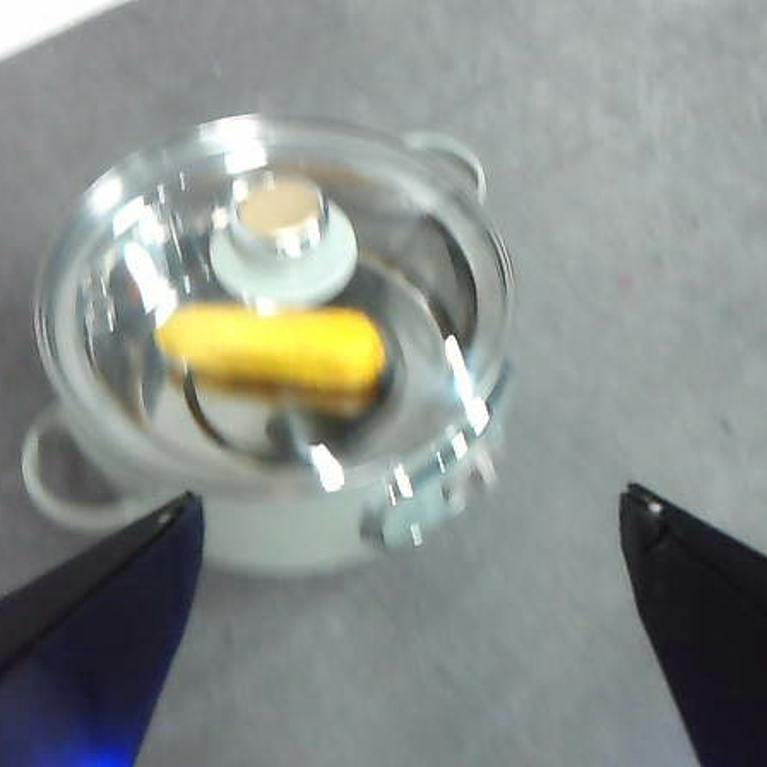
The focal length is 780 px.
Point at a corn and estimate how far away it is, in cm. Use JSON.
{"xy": [324, 351], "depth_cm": 45.2}
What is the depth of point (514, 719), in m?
0.431
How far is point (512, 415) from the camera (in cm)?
52.9
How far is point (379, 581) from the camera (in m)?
0.466
